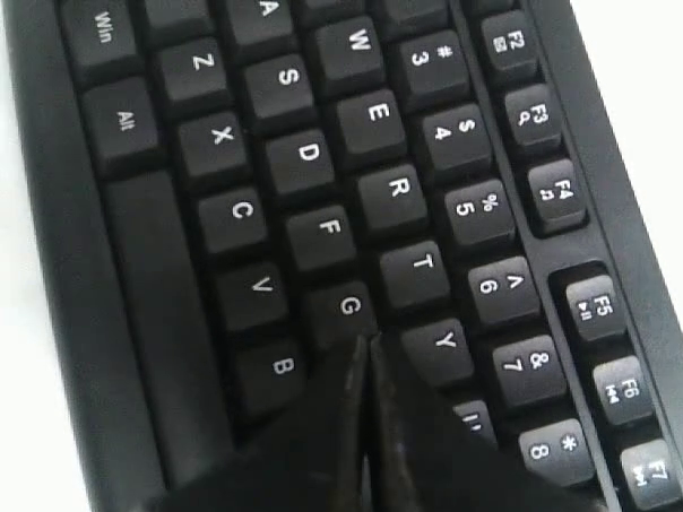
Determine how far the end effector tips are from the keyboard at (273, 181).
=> 56 millimeters
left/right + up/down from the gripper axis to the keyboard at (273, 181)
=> left 22 millimeters, then up 42 millimeters
